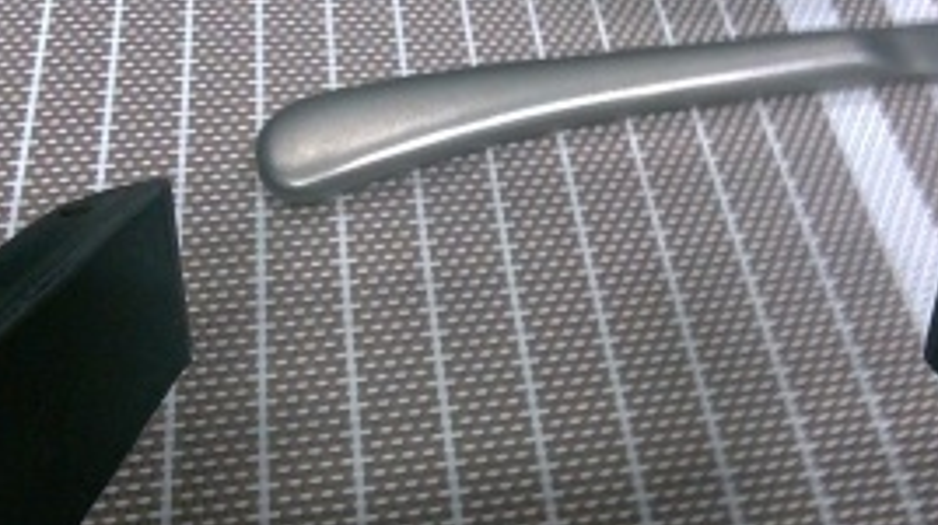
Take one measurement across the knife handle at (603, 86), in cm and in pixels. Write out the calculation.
True size ≈ 11.4 cm
Endpoints: (257, 160), (849, 35)
Apparent size = √((849 - 257)² + (160 - 35)²) = 605 px
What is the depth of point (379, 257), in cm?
12.0
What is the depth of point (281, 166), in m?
0.125
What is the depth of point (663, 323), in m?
0.118
